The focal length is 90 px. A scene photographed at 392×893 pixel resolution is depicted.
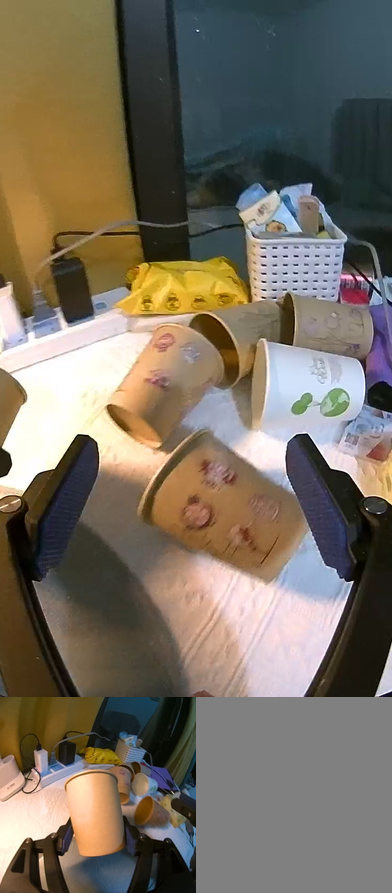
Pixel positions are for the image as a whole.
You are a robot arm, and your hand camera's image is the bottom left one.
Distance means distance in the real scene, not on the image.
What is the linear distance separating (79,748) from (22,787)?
227 mm

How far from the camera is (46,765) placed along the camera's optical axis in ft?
0.69

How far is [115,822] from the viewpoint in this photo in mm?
80

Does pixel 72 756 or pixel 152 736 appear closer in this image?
pixel 72 756

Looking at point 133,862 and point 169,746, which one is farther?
point 169,746

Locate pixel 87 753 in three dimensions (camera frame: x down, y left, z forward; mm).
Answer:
(-141, 36, 294)

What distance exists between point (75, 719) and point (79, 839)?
282 millimetres

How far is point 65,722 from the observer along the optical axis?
18.5cm

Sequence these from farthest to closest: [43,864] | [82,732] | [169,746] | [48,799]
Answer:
[169,746] → [82,732] → [48,799] → [43,864]

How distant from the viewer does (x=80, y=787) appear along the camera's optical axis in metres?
0.08

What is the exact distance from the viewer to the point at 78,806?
8.1cm

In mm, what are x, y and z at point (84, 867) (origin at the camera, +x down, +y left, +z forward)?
(123, 23, 119)

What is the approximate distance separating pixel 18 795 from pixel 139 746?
1.545 ft

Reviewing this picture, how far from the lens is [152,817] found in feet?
0.54

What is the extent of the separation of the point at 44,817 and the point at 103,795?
150 mm

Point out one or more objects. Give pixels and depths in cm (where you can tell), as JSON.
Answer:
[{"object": "white power strip", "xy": [62, 771], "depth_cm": 24.3}, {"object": "plain brown paper cup", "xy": [95, 811], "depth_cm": 7.7}, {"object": "white holder", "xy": [6, 780]}]

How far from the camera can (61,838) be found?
72 millimetres

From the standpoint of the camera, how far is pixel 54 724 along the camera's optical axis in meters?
0.17
